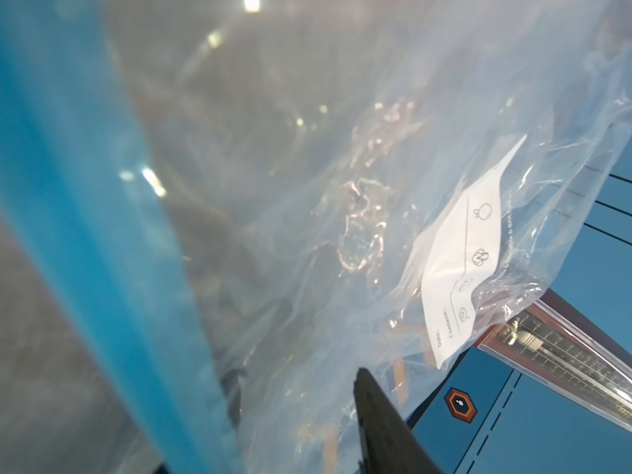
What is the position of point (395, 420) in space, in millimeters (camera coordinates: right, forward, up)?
(20, 71, -44)

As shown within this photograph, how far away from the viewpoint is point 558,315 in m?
0.282

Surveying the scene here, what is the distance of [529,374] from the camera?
0.295 m

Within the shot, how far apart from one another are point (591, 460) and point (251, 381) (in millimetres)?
572

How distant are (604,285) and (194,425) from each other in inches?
23.80

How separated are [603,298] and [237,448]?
23.38 inches

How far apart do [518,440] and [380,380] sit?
1.371 feet

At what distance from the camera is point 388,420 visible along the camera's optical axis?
0.071 meters

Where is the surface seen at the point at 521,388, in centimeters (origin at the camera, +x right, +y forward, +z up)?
(34.2, 47.4, -23.7)

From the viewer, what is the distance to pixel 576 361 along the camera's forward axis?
274 millimetres

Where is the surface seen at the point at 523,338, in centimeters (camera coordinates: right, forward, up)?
(21.2, 29.1, -9.7)

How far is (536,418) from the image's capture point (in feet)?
1.460

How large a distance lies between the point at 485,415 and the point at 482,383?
48 mm

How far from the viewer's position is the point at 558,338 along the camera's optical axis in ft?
0.915

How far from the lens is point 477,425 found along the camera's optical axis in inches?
16.93

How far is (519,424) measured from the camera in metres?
0.437

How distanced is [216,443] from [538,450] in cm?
54.7

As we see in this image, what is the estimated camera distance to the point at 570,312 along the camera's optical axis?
0.976 ft
